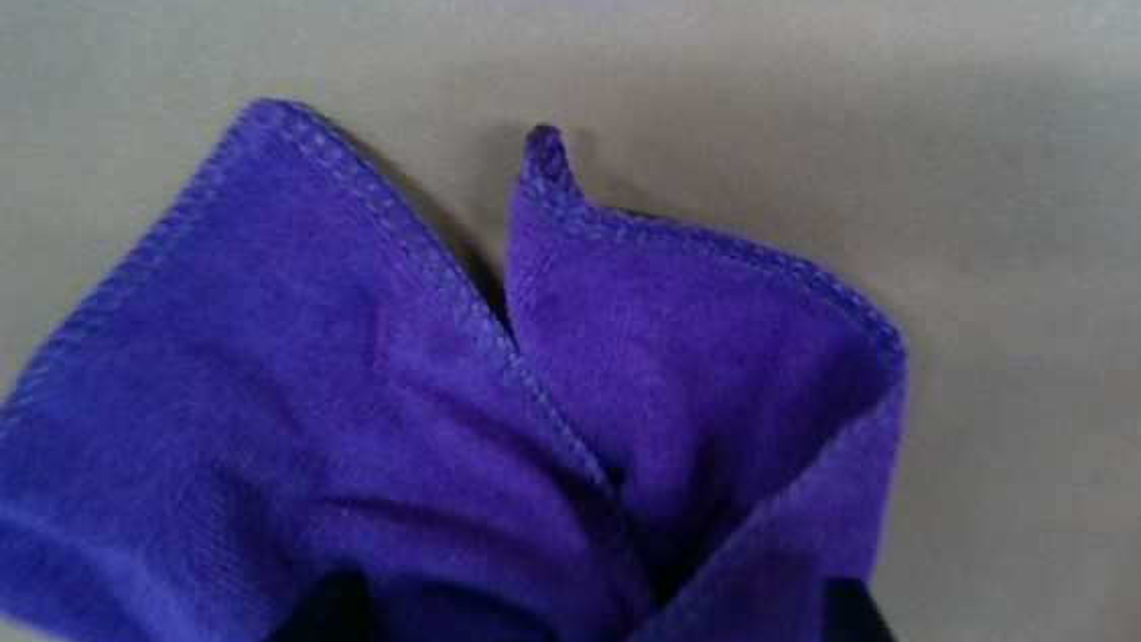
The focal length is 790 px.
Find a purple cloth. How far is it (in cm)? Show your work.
Location: (597, 506)
Opposite edges: (100, 284), (817, 628)
Size in the image = √((817 - 100)² + (628 - 284)²) = 795 px
True size ≈ 14.7 cm
Depth = focal length × true size / size in the image = 790 × 14.7 / 795 = 14.6 cm
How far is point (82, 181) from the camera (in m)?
0.144
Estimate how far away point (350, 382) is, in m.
0.147
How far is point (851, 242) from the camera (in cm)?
15.0
